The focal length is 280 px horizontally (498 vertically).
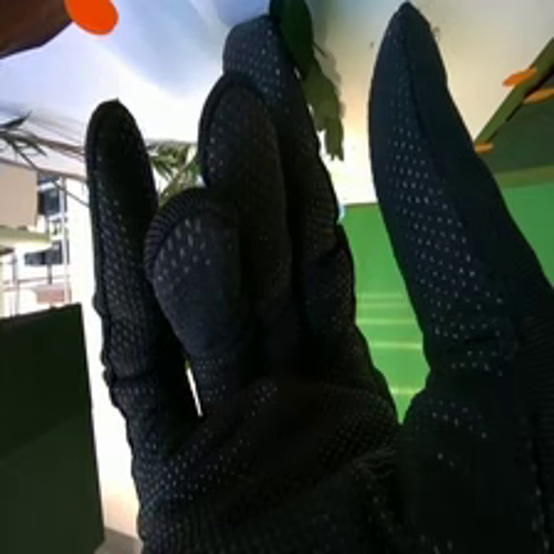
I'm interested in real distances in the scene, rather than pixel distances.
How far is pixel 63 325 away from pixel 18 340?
7.5 centimetres

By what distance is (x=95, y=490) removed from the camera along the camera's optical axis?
0.629 m

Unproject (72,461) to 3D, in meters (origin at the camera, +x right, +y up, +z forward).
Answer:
(-0.447, -0.226, 0.598)

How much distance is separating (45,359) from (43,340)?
0.93 inches

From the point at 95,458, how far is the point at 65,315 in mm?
196

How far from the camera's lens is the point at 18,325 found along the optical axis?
1.770ft

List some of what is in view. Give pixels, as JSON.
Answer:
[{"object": "green leafy sprig", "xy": [325, 105]}]

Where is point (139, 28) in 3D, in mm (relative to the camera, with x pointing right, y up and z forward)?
(-52, 52, 103)

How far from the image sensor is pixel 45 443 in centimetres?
56.1

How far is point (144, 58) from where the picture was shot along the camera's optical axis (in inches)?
4.59

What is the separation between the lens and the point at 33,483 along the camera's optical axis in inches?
21.30

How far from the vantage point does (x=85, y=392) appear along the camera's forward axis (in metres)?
0.631

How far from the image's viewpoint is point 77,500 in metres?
0.599

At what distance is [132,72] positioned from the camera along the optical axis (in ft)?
0.405

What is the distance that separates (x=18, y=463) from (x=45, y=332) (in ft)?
0.469
